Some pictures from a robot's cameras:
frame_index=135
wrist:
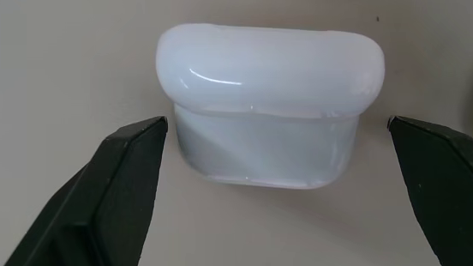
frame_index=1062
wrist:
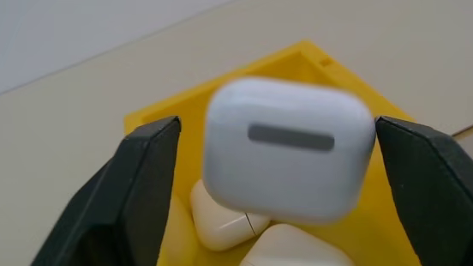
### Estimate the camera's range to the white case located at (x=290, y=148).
9.2 centimeters

